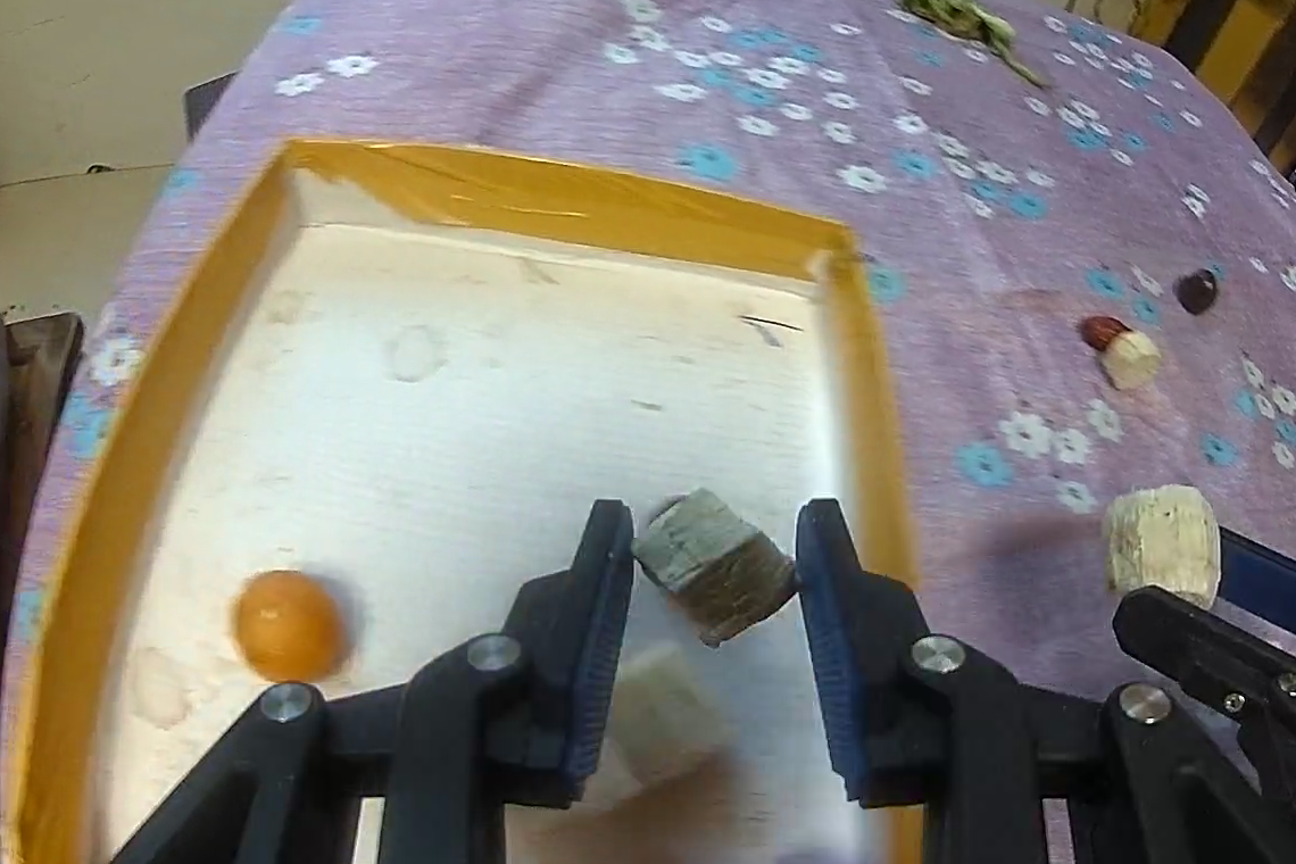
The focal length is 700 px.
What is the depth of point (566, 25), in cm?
38.2
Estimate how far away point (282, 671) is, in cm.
14.0
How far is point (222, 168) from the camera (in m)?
0.266
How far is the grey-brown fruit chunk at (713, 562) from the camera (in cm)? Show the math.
Physical span: about 1.8 cm
Endpoints: (671, 600), (756, 526)
Apparent span = sqrt((756 - 671)^2 + (600 - 526)^2) = 113 px
Depth = focal length * physical span / apparent span = 700 * 1.8 / 113 = 11.2 cm
